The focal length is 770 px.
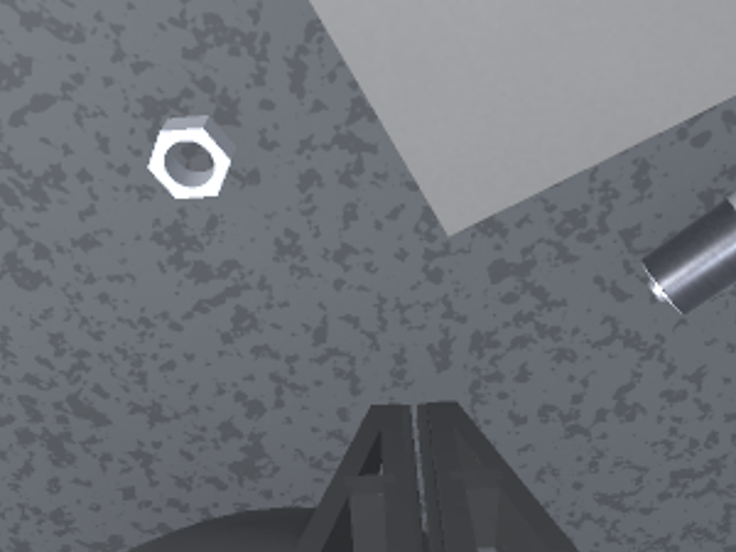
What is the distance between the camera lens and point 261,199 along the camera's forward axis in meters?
0.111

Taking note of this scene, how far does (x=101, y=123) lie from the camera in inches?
4.14

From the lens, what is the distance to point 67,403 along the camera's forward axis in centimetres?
13.1

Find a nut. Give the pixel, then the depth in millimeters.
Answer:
[177, 172], 106 millimeters

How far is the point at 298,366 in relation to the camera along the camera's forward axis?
127 millimetres

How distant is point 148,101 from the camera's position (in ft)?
0.340
